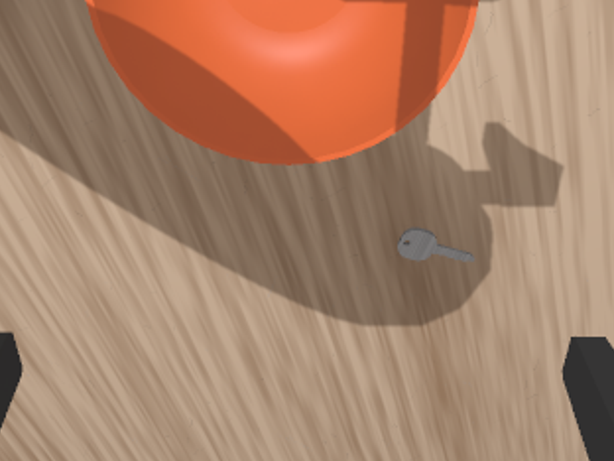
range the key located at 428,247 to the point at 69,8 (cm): 22.9
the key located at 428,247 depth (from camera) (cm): 43.7
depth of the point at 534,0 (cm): 35.2
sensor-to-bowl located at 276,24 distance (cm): 35.8
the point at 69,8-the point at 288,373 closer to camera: point at 69,8
